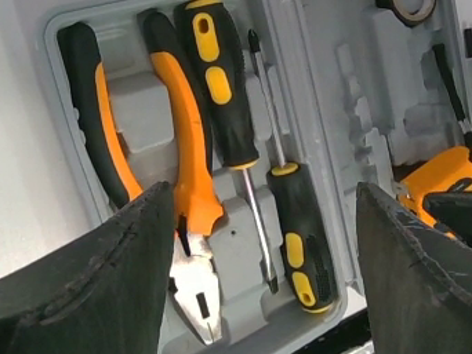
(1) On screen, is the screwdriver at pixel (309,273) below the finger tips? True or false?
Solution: true
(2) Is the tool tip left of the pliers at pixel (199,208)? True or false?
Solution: false
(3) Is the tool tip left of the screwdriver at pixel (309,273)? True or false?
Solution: true
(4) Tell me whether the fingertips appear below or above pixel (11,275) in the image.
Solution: above
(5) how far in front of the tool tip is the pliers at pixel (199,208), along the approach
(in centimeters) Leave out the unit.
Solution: 5.3
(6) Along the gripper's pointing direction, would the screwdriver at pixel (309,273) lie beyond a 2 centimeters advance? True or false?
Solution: true
